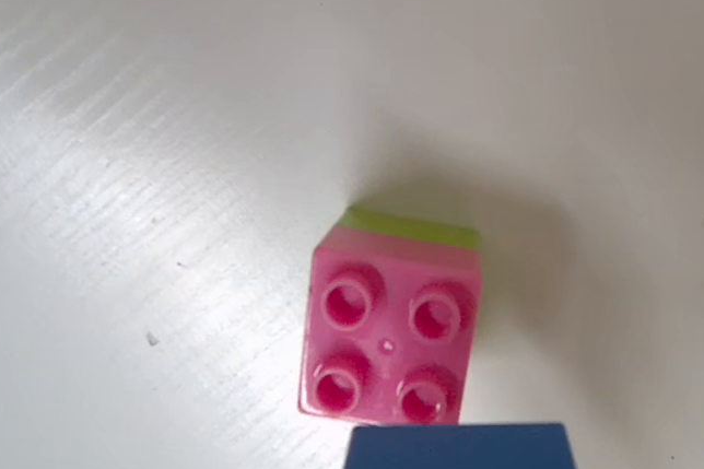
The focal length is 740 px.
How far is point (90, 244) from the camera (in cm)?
17.4
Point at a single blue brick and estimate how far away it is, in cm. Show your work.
Position in the image: (461, 465)
Opposite edges: (342, 468), (574, 462)
Apparent size = √((574 - 342)² + (468 - 462)²) = 232 px
True size ≈ 3.3 cm
Distance from the camera = focal length × true size / apparent size = 740 × 3.3 / 232 = 10.5 cm
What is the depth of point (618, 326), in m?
0.18
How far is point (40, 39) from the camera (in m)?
0.16
